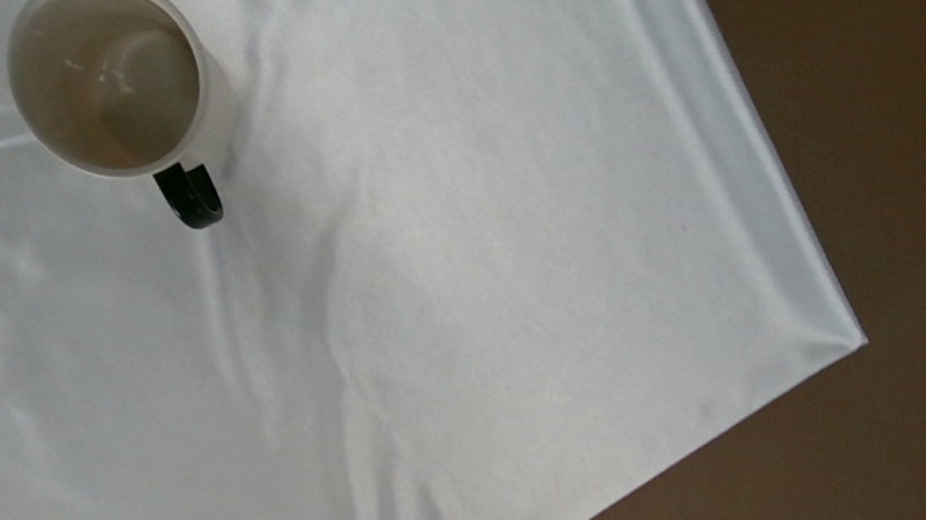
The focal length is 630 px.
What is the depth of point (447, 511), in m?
0.46
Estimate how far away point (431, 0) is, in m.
0.39
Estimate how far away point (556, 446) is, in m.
0.46
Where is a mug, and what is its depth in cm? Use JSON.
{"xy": [111, 77], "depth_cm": 37.5}
